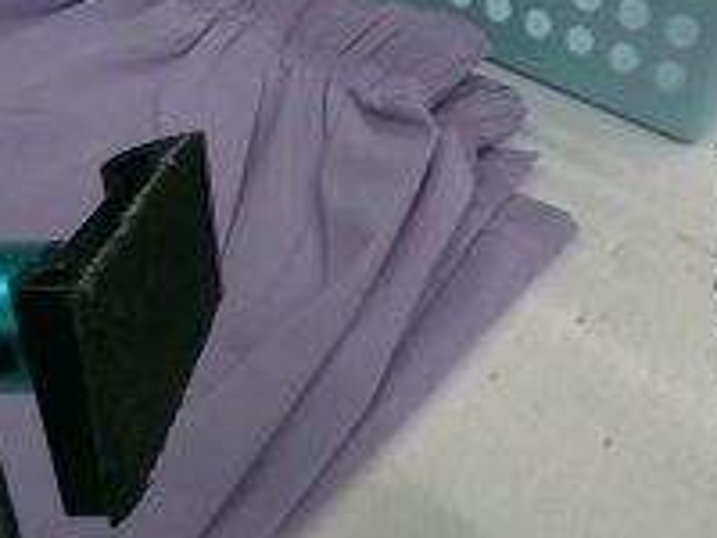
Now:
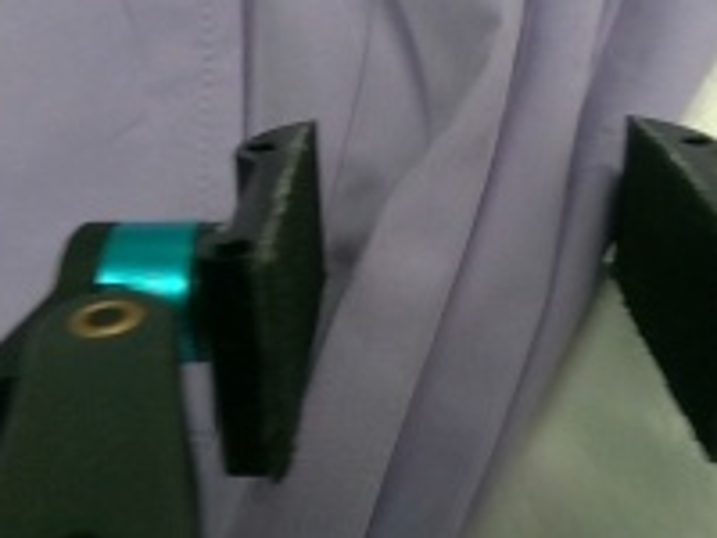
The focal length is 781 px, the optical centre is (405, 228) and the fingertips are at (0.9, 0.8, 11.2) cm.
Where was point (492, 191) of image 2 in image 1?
[349, 335]
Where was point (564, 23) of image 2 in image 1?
[417, 254]
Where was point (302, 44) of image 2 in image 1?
[261, 229]
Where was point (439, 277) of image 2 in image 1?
[299, 372]
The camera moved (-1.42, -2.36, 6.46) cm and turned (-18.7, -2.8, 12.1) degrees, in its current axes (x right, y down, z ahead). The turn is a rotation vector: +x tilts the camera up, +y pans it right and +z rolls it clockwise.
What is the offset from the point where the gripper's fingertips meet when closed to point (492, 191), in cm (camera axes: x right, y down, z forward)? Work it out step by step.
Same point in image 1: (349, 335)
Lens distortion: small
Without the rotation = (349, 335) rotated by (18.7, 2.8, -12.1) degrees = (384, 85)
Disparity in x = 384 - 492 = -108 px
Pixels from centre = 384 - 405 = -21 px
Depth = (focal length * move right - pixels from centre * move ahead) / disparity = (781 * (-1.42) - (-21) * 6.46) / (-108) = (-1109.02 - (-135.66)) / (-108) = -973.36 / (-108) = 9.0 cm
Right of the camera = (x - centre x) * depth / focal length = (492 - 405) * 9.0 / 781 = 1.0 cm
Down from the camera = (y - centre y) * depth / focal length = (191 - 228) * 9.0 / 781 = -0.4 cm
From the fingertips = (right, down, depth) - fingertips = (1.0, -0.4, 9.0) - (0.9, 0.8, 11.2) = (0.1, -1.2, -2.2) cm
Between the fingers? no
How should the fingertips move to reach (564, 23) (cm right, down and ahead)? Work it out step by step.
Same point in image 1: (417, 254)
Lens distortion: small
Without the rotation = (417, 254) rotated by (18.7, 2.8, -12.1) degrees = (434, -13)
Disparity in x = 434 - 564 = -130 px
Pixels from centre = 434 - 405 = 29 px
Depth = (focal length * move right - pixels from centre * move ahead) / disparity = (781 * (-1.42) - 29 * 6.46) / (-130) = (-1109.02 - 187.34) / (-130) = -1296.36 / (-130) = 10.0 cm
Right of the camera = (x - centre x) * depth / focal length = (564 - 405) * 10.0 / 781 = 2.0 cm
Down from the camera = (y - centre y) * depth / focal length = (23 - 228) * 10.0 / 781 = -2.6 cm
From the fingertips = (right, down, depth) - fingertips = (2.0, -2.6, 10.0) - (0.9, 0.8, 11.2) = (1.1, -3.4, -1.2) cm
Between the fingers? no
